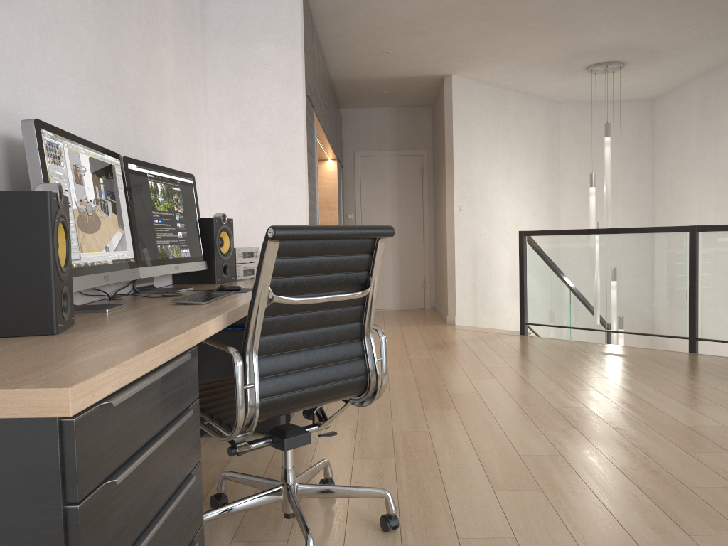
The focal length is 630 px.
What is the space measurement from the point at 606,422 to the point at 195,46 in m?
3.07

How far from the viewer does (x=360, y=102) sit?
315 inches

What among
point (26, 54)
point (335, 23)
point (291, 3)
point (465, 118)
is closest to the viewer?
point (26, 54)

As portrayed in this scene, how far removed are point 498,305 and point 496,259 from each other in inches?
21.5

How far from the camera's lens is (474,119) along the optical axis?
7.04 m

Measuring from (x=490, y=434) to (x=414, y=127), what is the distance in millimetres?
5979

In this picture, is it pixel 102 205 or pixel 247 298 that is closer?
pixel 102 205

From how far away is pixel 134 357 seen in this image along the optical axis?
3.70 feet

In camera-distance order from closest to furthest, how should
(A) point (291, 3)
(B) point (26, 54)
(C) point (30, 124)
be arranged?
(C) point (30, 124) < (B) point (26, 54) < (A) point (291, 3)

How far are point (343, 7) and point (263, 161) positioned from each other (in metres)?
1.64

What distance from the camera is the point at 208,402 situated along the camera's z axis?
6.44ft

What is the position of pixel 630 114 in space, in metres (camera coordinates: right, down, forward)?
(3.51, -2.09, 8.29)

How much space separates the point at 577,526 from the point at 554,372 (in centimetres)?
242

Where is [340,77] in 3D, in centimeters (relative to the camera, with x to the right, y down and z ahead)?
(-26, -210, 678)

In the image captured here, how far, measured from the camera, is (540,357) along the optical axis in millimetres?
4939

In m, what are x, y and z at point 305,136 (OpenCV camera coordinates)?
(-0.36, -0.85, 3.92)

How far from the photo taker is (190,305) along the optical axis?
6.76 feet

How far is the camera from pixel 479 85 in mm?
7088

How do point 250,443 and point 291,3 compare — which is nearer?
point 250,443

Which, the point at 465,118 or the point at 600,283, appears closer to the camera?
the point at 600,283

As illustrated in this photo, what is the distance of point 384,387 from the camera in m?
2.09

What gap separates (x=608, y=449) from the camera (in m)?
2.78

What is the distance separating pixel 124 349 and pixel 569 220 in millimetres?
7892
